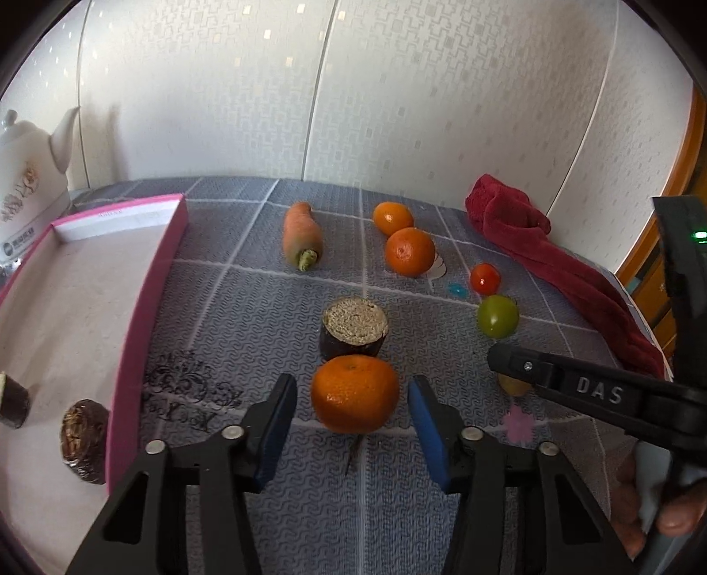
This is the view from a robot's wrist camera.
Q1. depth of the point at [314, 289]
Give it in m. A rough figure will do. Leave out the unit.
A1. 0.19

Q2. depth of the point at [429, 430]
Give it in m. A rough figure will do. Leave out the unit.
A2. 0.08

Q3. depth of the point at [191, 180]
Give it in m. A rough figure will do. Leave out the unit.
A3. 0.28

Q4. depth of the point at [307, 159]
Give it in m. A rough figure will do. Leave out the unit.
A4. 0.31

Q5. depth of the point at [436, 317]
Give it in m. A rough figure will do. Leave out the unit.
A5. 0.19

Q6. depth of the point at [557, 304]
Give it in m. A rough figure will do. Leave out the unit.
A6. 0.25

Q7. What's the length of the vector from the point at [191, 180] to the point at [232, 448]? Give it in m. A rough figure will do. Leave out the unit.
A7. 0.34

